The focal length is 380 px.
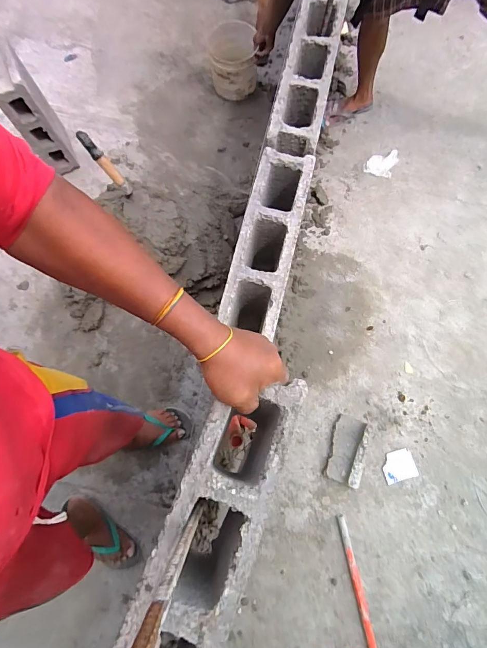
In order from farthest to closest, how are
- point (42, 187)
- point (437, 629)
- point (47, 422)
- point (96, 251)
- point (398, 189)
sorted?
point (398, 189) > point (437, 629) > point (47, 422) > point (96, 251) > point (42, 187)

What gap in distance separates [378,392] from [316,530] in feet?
1.55

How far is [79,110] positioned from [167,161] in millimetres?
435

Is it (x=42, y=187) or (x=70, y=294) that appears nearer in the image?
(x=42, y=187)

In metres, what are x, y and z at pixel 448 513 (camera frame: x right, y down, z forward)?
(0.643, 0.593, 1.190)

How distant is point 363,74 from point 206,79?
2.140ft

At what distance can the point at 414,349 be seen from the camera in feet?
4.28

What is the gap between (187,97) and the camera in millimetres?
1567

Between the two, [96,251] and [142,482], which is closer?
[96,251]

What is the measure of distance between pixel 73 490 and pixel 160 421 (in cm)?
33.4

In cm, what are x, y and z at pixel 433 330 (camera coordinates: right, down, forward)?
(67.4, 2.3, 132.6)

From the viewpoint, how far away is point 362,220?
1425 mm

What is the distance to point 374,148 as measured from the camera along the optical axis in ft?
4.85

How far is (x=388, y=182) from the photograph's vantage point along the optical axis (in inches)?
56.82

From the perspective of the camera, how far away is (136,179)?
4.773ft

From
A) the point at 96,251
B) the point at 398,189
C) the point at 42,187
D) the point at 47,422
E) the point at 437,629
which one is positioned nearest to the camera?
the point at 42,187

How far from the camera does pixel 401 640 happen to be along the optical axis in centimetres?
112.0

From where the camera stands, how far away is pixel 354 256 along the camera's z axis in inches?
54.72

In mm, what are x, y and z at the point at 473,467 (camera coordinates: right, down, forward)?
(741, 459, 1212)

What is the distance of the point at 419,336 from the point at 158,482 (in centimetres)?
100.1

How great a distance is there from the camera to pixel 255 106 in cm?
153.7

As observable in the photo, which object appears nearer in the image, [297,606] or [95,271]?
[95,271]

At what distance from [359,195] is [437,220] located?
309 mm
